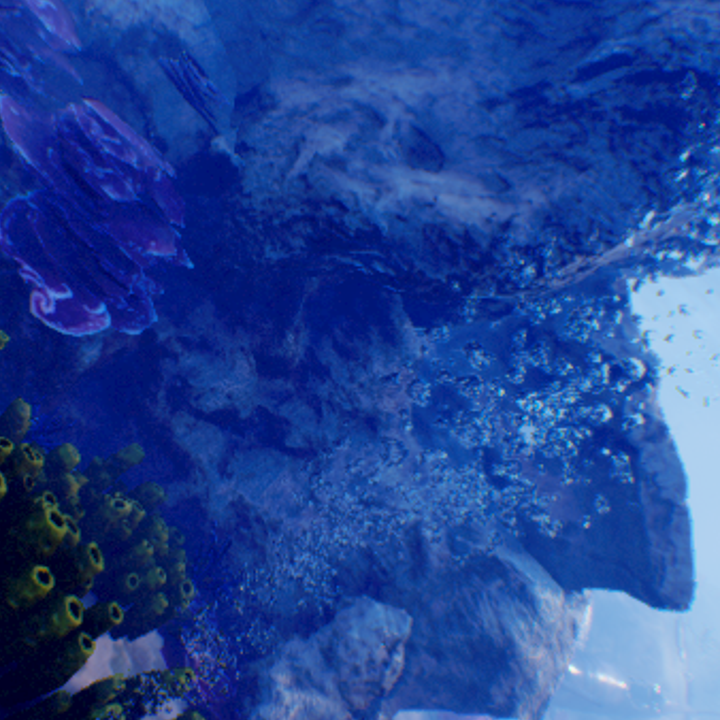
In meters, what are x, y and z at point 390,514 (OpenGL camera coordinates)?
(0.26, -1.53, -6.74)

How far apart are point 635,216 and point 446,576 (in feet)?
11.9

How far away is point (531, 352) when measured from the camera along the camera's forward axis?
788cm

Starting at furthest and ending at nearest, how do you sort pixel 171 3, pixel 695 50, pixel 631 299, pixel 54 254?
pixel 631 299, pixel 171 3, pixel 695 50, pixel 54 254

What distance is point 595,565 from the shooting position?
24.0 ft

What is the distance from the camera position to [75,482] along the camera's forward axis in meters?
4.18

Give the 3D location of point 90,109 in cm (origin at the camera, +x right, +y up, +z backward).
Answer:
(-222, 204, -540)

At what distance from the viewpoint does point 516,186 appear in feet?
20.3

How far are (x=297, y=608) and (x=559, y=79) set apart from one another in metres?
5.35

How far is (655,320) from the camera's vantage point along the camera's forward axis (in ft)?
191

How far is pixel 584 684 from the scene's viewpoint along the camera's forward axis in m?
15.9

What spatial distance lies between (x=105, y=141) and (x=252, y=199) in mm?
1426

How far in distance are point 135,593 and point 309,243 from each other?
3151 mm

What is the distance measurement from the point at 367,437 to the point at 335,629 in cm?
201

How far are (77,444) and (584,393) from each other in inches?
198

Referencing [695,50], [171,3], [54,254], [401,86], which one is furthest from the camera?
[171,3]

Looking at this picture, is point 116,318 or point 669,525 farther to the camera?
point 669,525

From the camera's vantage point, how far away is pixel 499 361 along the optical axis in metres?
8.15

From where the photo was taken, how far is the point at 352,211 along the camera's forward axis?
578 cm

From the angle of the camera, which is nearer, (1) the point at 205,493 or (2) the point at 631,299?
(1) the point at 205,493

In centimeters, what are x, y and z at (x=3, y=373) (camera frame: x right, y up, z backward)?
(-310, -12, -553)

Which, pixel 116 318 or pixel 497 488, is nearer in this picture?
pixel 116 318

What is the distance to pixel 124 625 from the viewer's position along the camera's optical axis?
14.1 ft
